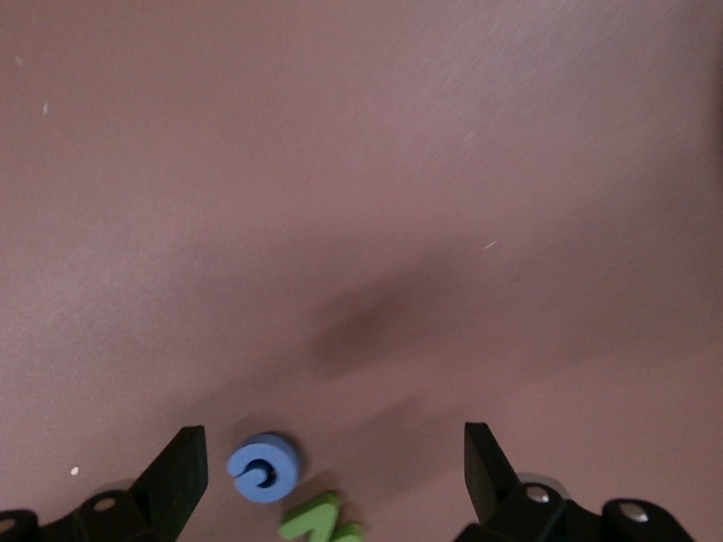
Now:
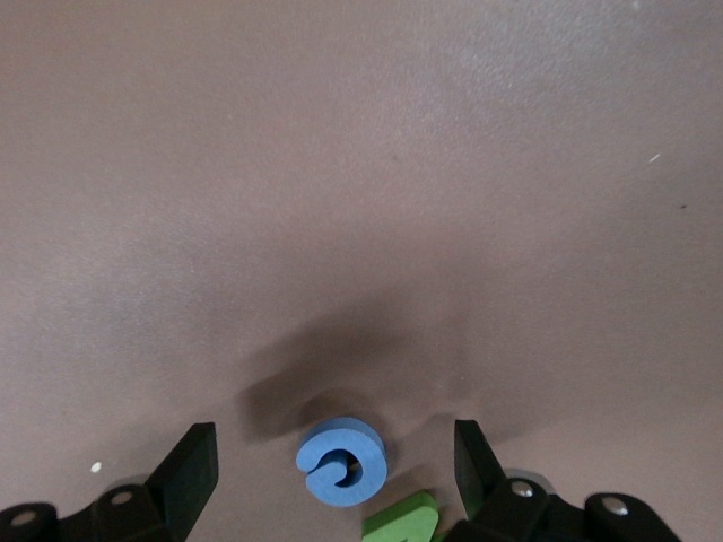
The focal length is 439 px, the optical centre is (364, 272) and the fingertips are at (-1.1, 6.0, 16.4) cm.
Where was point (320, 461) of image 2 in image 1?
[246, 468]
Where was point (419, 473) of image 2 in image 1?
[325, 478]
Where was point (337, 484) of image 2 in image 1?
[258, 486]
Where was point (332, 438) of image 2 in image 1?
[254, 450]
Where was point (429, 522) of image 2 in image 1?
[330, 516]
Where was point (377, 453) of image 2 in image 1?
[288, 463]
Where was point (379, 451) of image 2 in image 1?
[289, 461]
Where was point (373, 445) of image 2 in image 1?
[285, 457]
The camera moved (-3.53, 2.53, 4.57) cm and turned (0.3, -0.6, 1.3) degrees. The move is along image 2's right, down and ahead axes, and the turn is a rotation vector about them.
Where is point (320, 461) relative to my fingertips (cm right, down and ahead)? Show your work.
In image 1: (246, 468)
Lens distortion: small
With the camera's turn undone = (246, 468) rotated by (-0.3, 0.6, -1.3) degrees = (255, 473)
Parallax in x = 255 - 320 = -65 px
Pixels from centre = 255 - 364 = -109 px
Depth = (focal length * move right - pixels from centre * move ahead) / parallax = (439 * (-3.53) - (-109) * 4.57) / (-65) = (-1549.67 - (-498.13)) / (-65) = -1051.54 / (-65) = 16.2 cm
Right of the camera = (x - centre x) * depth / focal length = (320 - 364) * 16.2 / 439 = -1.6 cm
Down from the camera = (y - centre y) * depth / focal length = (461 - 272) * 16.2 / 439 = 7.0 cm
From the fingertips = (right, down, depth) - fingertips = (-1.6, 7.0, 16.2) - (-1.1, 6.0, 16.4) = (-0.5, 1.0, -0.2) cm
Between the fingers? maybe
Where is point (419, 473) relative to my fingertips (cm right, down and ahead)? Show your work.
In image 1: (325, 478)
Lens distortion: small
With the camera's turn undone = (325, 478) rotated by (-0.3, 0.6, -1.3) degrees = (334, 481)
Parallax in x = 334 - 419 = -85 px
Pixels from centre = 334 - 364 = -30 px
Depth = (focal length * move right - pixels from centre * move ahead) / parallax = (439 * (-3.53) - (-30) * 4.57) / (-85) = (-1549.67 - (-137.1)) / (-85) = -1412.57 / (-85) = 16.6 cm
Right of the camera = (x - centre x) * depth / focal length = (419 - 364) * 16.6 / 439 = 2.1 cm
Down from the camera = (y - centre y) * depth / focal length = (473 - 272) * 16.6 / 439 = 7.6 cm
From the fingertips = (right, down, depth) - fingertips = (2.1, 7.6, 16.6) - (-1.1, 6.0, 16.4) = (3.2, 1.6, 0.2) cm
Between the fingers? maybe
